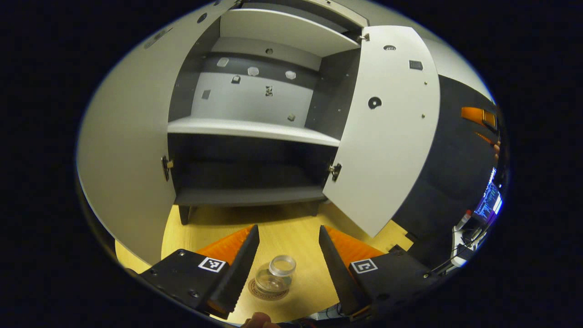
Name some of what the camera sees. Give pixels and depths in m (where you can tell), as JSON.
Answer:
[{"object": "cabinet", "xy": [248, 130], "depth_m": 0.274}, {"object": "round brown coaster", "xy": [268, 291]}]

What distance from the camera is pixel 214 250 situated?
0.084 metres

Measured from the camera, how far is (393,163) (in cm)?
24.5

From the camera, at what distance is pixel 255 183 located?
16.21 inches

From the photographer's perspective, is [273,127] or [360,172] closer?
[360,172]

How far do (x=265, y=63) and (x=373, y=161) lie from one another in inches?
21.28

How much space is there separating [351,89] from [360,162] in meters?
0.259

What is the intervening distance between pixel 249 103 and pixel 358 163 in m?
0.439

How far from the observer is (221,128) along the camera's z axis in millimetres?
250

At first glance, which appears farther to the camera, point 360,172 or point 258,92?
point 258,92

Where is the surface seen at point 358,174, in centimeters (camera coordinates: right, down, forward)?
(16.1, 2.1, 32.3)

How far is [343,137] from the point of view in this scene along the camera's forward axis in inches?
14.67

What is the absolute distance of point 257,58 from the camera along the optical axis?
398 mm

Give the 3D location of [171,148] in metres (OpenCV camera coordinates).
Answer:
(-0.261, -0.046, 0.237)

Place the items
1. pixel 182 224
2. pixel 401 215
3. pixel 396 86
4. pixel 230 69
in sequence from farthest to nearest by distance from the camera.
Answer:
pixel 401 215
pixel 230 69
pixel 182 224
pixel 396 86

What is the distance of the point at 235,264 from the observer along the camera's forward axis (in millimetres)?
70

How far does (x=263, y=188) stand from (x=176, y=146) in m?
0.268

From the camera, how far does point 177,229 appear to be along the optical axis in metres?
0.287
